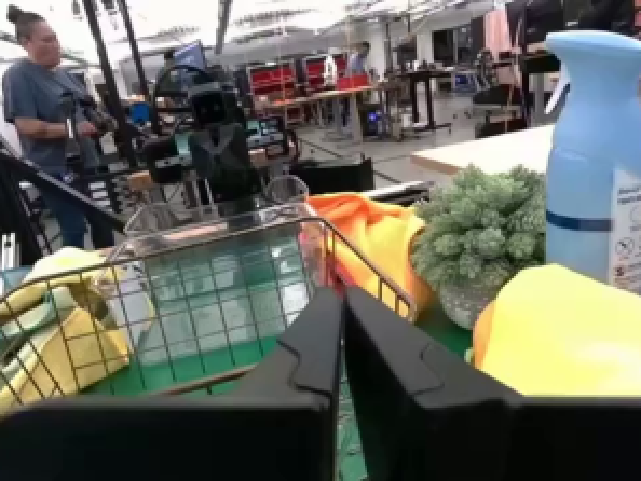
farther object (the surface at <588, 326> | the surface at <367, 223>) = surface at <367, 223>
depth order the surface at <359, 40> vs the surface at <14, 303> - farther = surface at <359, 40>
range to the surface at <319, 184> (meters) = 2.837
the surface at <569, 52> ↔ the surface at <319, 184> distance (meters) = 2.589
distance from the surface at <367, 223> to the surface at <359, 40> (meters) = 4.997
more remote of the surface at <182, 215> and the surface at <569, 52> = surface at <182, 215>
